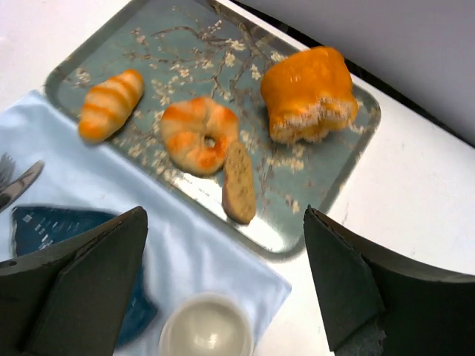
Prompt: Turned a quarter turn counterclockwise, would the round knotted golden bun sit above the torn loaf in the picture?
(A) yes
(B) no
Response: (B)

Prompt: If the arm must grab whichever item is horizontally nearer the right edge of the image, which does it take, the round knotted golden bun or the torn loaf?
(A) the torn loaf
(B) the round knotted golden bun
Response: (A)

